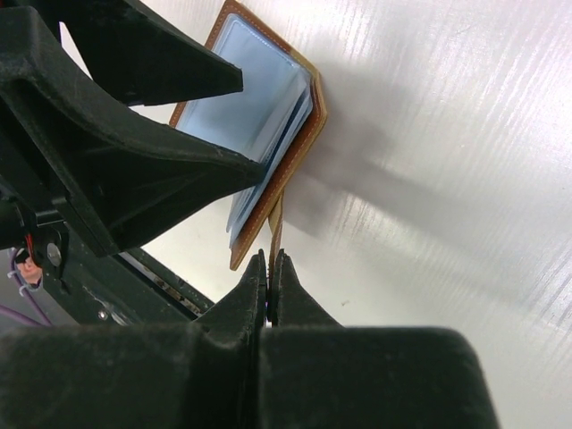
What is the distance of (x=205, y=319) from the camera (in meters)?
0.082

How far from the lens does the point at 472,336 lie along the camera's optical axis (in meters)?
0.192

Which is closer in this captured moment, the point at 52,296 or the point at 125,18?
the point at 125,18

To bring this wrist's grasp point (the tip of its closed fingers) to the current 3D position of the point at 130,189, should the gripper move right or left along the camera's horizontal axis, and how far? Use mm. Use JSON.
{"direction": "left", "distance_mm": 58}

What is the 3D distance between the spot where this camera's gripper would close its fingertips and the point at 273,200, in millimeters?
33

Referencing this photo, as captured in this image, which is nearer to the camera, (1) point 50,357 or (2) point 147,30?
(1) point 50,357

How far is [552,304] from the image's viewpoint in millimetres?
169

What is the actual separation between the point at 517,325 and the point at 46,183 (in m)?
0.223

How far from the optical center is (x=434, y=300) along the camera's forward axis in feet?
0.652

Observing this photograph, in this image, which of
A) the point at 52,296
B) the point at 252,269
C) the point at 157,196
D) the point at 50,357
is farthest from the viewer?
the point at 52,296

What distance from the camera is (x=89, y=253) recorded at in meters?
0.394

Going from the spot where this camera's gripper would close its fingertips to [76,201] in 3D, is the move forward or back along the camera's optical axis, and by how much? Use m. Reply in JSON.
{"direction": "back", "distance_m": 0.031}

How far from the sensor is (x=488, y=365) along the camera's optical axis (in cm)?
19.0

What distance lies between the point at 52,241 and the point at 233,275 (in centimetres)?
27.9

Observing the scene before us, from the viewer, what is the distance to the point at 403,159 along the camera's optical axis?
0.193m

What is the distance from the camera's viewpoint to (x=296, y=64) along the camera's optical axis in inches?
8.21

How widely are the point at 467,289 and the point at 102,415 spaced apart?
0.196 meters

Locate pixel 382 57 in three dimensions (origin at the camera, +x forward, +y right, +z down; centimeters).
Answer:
(18.8, 5.1, -8.6)

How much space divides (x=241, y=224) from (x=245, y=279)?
0.250 feet

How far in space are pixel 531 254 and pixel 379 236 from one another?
0.076 meters

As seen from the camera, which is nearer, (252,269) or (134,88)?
(252,269)

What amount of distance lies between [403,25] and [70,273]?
0.436 metres

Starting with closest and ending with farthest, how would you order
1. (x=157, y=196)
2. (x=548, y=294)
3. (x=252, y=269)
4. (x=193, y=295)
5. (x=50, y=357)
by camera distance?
(x=50, y=357) → (x=252, y=269) → (x=157, y=196) → (x=548, y=294) → (x=193, y=295)

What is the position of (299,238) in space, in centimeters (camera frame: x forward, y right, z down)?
(23.9, 0.8, 1.5)

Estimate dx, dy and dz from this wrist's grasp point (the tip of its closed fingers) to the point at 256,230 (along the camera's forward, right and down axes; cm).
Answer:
(2.7, -1.0, -1.3)

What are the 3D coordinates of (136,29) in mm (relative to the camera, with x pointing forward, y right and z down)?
(161, -70, -87)

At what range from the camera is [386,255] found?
0.209m
